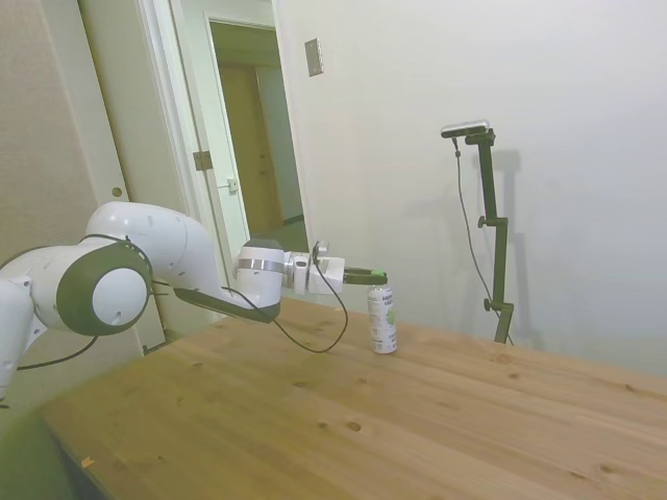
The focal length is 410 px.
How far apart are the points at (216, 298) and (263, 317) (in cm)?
11.8
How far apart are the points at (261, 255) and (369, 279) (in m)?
0.26
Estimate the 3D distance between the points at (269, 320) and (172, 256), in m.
0.26
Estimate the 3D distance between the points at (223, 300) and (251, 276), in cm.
9.1
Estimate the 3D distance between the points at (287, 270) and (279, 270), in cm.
7.2
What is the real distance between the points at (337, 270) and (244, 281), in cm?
21.0
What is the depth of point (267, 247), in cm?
84.4
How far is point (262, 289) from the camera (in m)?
0.83
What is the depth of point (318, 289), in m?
0.87
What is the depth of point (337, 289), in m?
0.87
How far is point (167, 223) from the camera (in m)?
0.66
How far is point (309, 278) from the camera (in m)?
0.88
